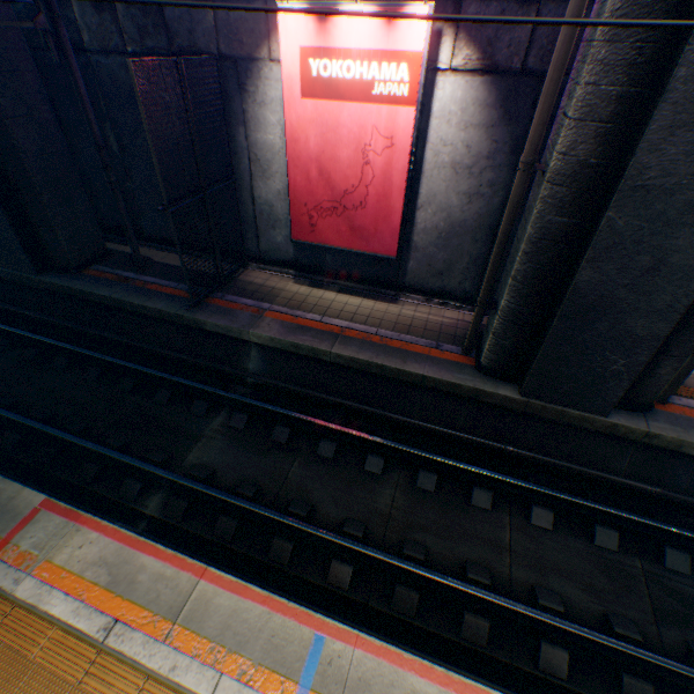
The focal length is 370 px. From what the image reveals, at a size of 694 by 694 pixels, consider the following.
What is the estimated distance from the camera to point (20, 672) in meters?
3.86

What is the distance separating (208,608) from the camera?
438 cm

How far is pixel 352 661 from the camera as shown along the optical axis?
13.4 feet

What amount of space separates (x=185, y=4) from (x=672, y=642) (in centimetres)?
957

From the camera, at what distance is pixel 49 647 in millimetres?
4021

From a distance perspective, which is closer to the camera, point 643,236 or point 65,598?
point 65,598

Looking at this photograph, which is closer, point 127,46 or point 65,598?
point 65,598

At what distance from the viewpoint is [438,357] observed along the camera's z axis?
7.98 meters

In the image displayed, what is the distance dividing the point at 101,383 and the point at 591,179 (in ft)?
33.9

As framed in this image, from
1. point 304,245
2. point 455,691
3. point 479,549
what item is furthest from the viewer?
point 304,245

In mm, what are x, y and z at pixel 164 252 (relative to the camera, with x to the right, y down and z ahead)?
(-5613, -2909, 11218)

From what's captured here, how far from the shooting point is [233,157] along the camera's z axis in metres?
8.99

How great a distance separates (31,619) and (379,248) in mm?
8120

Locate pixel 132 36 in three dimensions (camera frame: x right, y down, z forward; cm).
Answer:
(-473, -685, 793)

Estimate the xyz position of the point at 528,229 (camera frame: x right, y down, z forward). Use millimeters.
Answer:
(2865, -1868, 5893)

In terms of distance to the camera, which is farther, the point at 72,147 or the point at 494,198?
the point at 72,147

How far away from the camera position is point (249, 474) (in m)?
7.05

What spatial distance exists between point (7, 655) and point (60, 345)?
7.07 m

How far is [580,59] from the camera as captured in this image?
4952mm

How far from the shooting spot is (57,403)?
816 centimetres

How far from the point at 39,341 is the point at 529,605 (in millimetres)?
11991

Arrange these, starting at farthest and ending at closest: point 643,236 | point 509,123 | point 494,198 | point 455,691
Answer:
point 494,198, point 509,123, point 643,236, point 455,691

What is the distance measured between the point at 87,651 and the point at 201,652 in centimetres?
123
